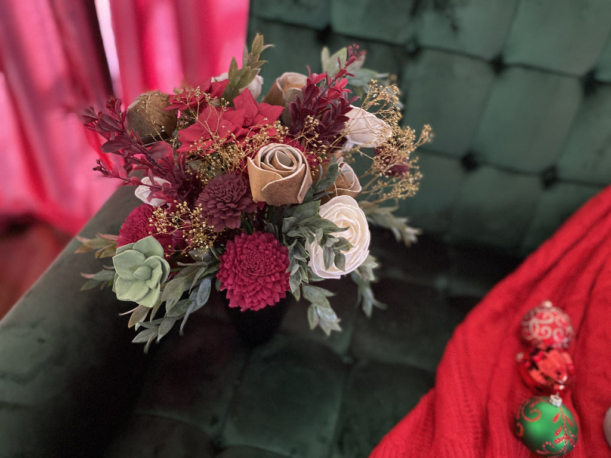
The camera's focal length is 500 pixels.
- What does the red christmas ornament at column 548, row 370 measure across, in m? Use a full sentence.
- The estimated width of the red christmas ornament at column 548, row 370 is 0.064 meters.
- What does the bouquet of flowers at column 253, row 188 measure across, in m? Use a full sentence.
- The estimated width of the bouquet of flowers at column 253, row 188 is 0.330 meters.
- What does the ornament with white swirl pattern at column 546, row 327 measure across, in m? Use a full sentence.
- The estimated width of the ornament with white swirl pattern at column 546, row 327 is 0.066 meters.
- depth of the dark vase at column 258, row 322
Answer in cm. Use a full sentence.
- Seen from the camera, the dark vase at column 258, row 322 lies at a depth of 57.2 centimeters.
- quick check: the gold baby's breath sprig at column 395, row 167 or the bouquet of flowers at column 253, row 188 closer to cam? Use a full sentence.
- Comparing the gold baby's breath sprig at column 395, row 167 with the bouquet of flowers at column 253, row 188, the nearer to the camera is the bouquet of flowers.
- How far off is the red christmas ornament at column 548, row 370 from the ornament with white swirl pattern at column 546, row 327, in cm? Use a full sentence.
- The distance of the ornament with white swirl pattern at column 546, row 327 from the red christmas ornament at column 548, row 370 is about 6.0 centimeters.
